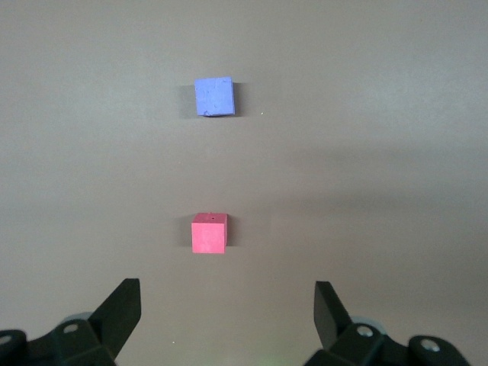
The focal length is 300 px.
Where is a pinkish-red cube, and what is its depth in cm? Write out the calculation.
Position in the image: (209, 226)
Endpoints: (209, 213), (209, 252)
Span in pixels = 252 − 213 = 39 px
Real span ≈ 7.7 cm
Depth = focal length × real span ÷ span in pixels = 300 × 7.7 ÷ 39 = 59.2 cm
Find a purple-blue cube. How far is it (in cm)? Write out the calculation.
Position in the image: (214, 91)
Endpoints: (213, 78), (216, 115)
Span in pixels = √((216 − 213)² + (115 − 78)²) = 37 px
Real span ≈ 6.0 cm
Depth = focal length × real span ÷ span in pixels = 300 × 6.0 ÷ 37 = 48.6 cm
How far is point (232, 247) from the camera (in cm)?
60.9
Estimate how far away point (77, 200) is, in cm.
59.3
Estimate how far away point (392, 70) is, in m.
0.534
